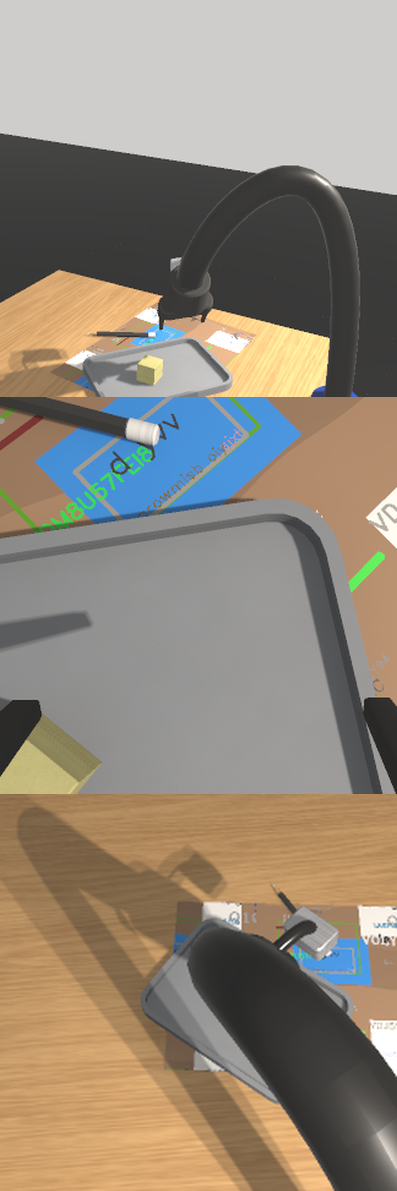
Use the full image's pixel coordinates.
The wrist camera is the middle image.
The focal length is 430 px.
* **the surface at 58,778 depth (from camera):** 0.148 m
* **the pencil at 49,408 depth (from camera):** 0.205 m
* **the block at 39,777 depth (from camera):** 0.148 m
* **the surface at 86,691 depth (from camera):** 0.188 m
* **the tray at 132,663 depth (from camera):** 0.190 m
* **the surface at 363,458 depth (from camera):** 0.210 m
